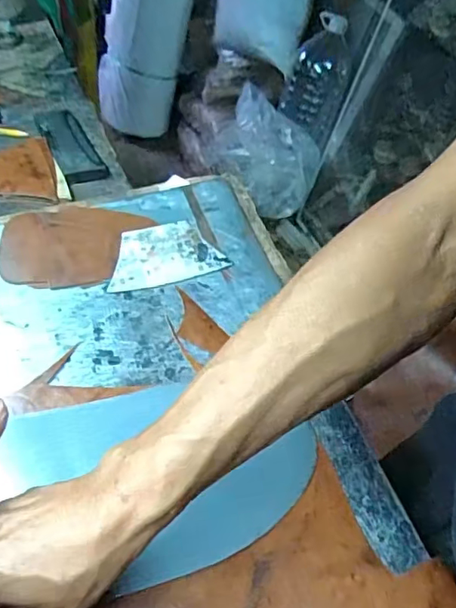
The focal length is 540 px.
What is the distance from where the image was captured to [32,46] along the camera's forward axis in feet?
3.02

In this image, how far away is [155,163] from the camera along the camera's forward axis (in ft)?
7.42

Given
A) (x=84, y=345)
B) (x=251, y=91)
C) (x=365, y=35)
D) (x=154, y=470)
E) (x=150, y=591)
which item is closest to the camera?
(x=154, y=470)

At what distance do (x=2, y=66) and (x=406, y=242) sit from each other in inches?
31.76

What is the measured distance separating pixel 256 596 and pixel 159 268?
0.31 m

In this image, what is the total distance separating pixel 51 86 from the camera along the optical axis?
843 millimetres

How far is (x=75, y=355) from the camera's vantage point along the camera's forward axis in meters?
0.47

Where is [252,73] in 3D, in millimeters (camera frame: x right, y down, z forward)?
(82, -762, 1879)

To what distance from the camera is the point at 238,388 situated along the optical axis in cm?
28.9

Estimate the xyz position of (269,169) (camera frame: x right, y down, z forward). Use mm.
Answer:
(132, -425, 1773)

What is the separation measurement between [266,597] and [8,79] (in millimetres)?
815

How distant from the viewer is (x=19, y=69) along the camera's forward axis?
0.87m

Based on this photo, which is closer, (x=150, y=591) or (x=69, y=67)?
(x=150, y=591)

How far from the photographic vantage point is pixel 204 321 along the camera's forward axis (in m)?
0.50

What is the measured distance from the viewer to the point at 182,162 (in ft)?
6.93

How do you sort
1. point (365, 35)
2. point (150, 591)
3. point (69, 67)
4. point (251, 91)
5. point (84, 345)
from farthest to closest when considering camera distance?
point (251, 91) → point (365, 35) → point (69, 67) → point (84, 345) → point (150, 591)

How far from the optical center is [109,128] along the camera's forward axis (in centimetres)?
218.8

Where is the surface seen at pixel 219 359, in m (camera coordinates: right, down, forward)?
(-0.005, 0.033, 0.306)

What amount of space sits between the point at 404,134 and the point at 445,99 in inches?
6.10

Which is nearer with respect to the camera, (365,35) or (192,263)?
(192,263)

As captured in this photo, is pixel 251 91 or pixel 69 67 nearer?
pixel 69 67

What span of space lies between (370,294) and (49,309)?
1.065 ft

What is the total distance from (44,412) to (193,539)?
0.16 meters
